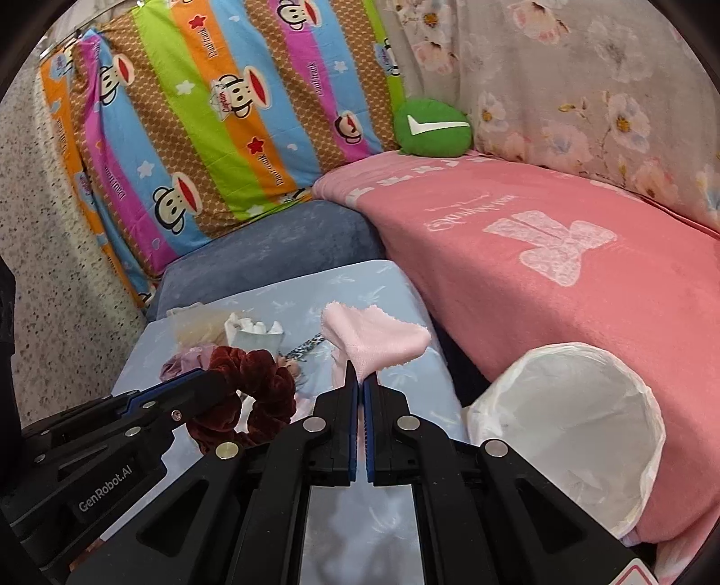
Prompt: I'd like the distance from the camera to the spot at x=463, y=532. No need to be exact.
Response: 41 mm

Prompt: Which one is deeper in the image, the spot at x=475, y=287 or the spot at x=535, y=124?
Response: the spot at x=535, y=124

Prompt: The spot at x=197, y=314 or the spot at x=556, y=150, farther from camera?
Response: the spot at x=556, y=150

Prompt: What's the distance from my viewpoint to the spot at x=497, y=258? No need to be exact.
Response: 410 mm

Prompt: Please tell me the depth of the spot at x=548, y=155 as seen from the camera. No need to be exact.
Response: 736 mm

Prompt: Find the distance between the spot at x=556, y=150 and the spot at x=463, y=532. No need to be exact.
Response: 1093 mm

